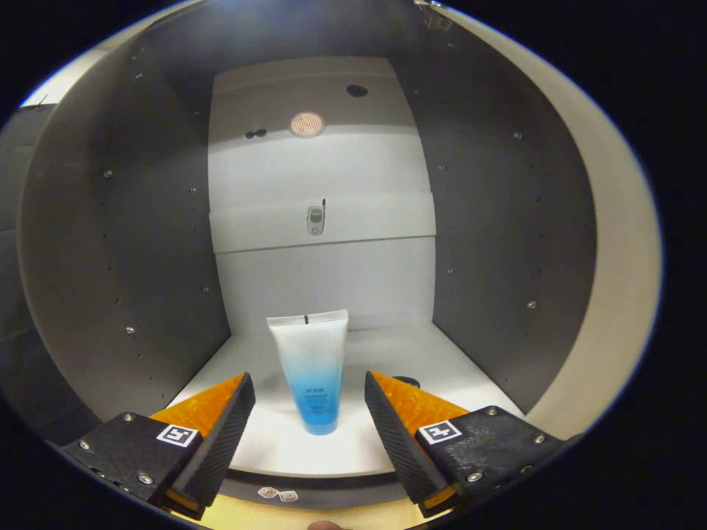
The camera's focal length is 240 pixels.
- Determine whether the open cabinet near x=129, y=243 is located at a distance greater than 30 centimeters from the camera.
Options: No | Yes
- No
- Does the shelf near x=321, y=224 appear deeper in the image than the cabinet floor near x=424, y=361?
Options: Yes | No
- Yes
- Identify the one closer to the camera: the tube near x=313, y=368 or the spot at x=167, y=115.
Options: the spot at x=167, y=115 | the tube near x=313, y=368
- the tube near x=313, y=368
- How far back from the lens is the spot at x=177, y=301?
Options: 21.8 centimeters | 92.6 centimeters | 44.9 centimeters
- 21.8 centimeters
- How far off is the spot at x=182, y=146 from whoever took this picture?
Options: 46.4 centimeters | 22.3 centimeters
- 22.3 centimeters
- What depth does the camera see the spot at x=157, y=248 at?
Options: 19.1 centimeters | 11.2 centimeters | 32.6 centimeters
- 19.1 centimeters
